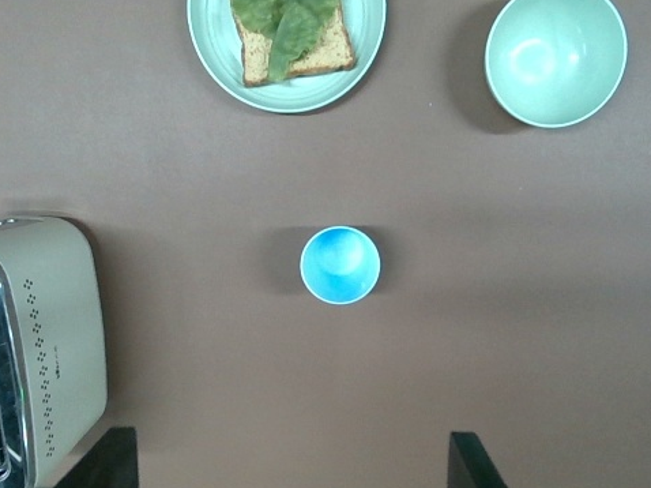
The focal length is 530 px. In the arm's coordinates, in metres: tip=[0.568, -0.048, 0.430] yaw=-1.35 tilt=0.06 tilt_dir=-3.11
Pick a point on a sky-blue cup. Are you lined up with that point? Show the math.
Sky-blue cup: at (339, 265)
Where the gripper would land: (322, 261)
Offset right in the image ≈ 0.019 m
Offset up in the image ≈ -0.005 m
Image right, in the arm's axes = (cos(yaw), sin(yaw)) = (cos(-1.35), sin(-1.35)) = (0.219, -0.976)
Image up, in the arm's axes = (-sin(yaw), cos(yaw)) = (0.976, 0.219)
Move = offset right × image right + offset up × image up = 0.019 × (0.219, -0.976) + (-0.005) × (0.976, 0.219) = (-0.001, -0.020) m
New position = tip + move = (0.568, -0.048) + (-0.001, -0.020) = (0.567, -0.068) m
Length of the move = √((-0.001)² + (-0.020)²) = 0.02002 m
Lined up (within 0.02 m)? 0.02002 ≥ 0.02, so no
